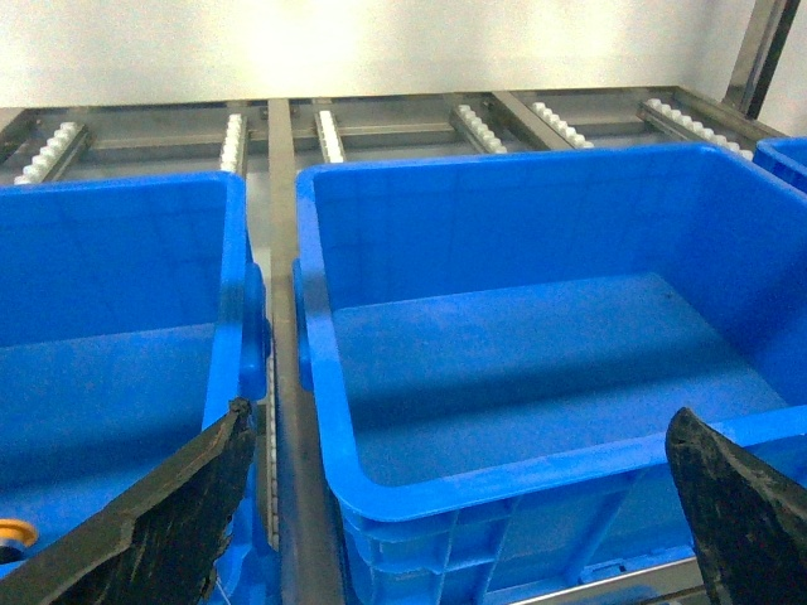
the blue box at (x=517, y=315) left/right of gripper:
Right.
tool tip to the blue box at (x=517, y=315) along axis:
0.39 metres.
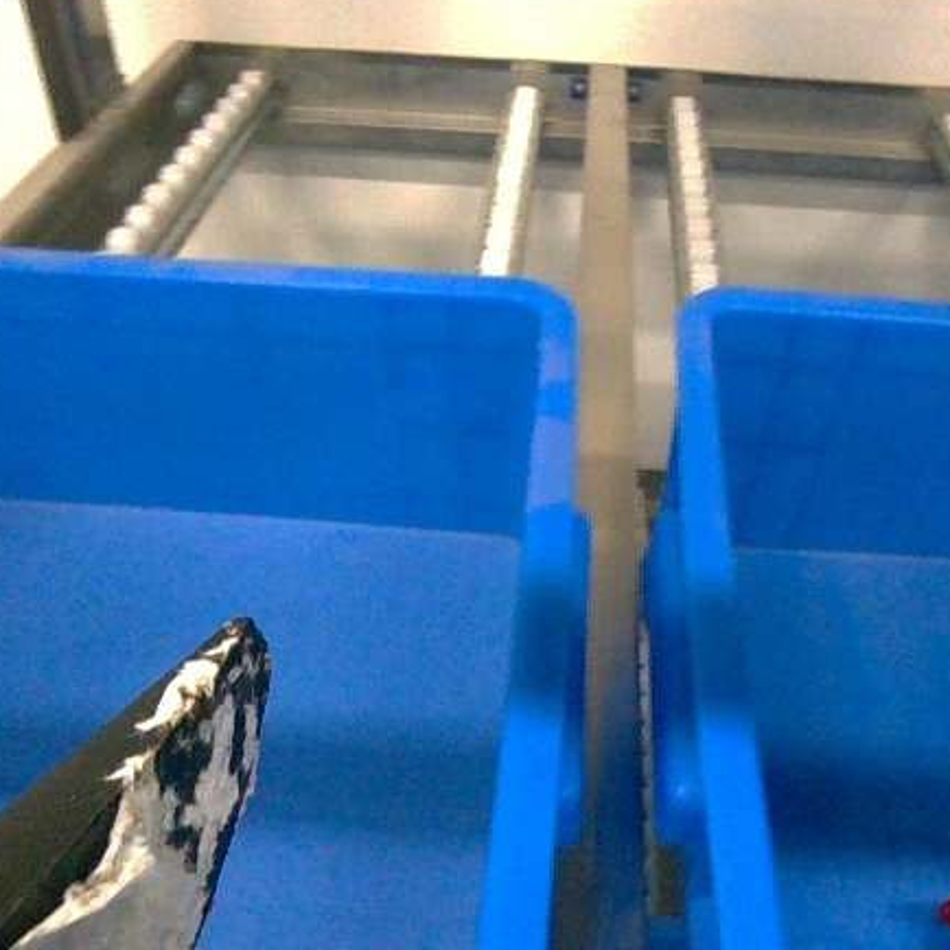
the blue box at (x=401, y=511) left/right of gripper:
Left.
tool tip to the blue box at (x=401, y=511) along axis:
0.30 metres.
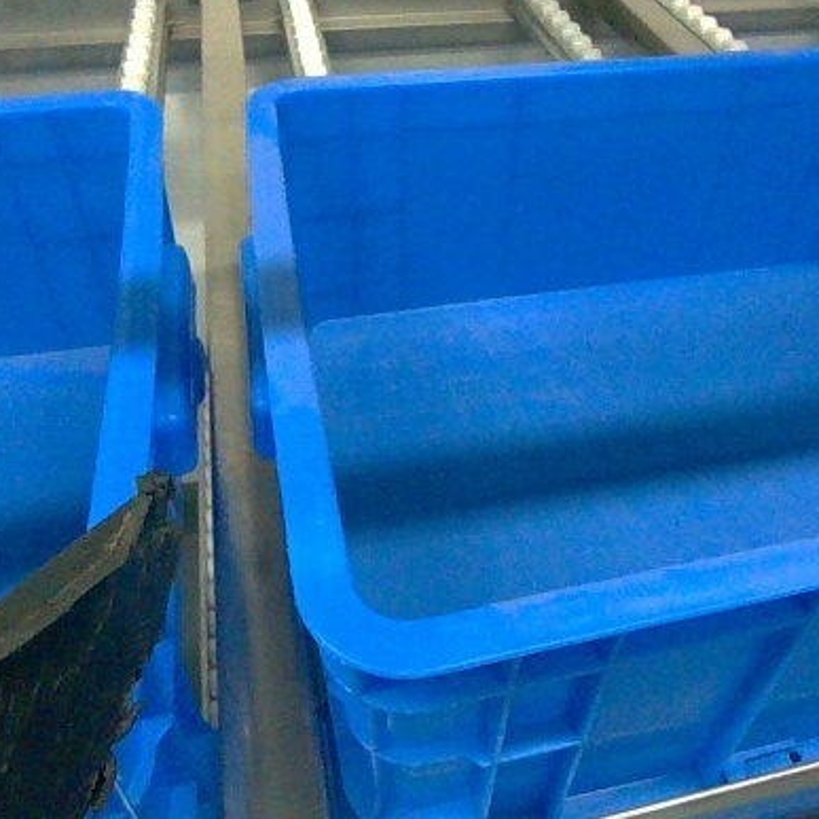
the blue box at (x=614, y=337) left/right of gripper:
Right.
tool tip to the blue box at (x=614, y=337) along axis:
0.39 metres.
